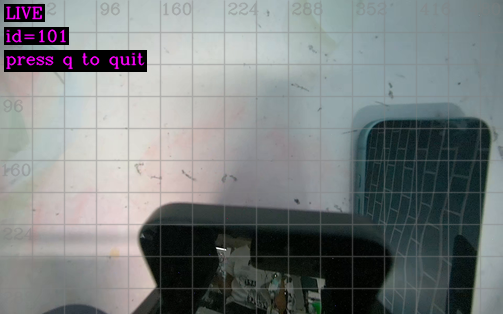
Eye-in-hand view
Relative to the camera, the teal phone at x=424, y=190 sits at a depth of 104 millimeters.
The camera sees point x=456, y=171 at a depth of 103 millimeters.
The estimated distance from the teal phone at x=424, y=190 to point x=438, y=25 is 93 millimeters.
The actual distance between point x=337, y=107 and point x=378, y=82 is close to 29 millimeters.
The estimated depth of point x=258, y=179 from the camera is 111 millimeters.
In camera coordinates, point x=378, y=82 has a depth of 109 millimeters.
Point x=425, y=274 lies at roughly 107 millimeters from the camera.
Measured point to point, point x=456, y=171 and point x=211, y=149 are 145 millimeters apart.
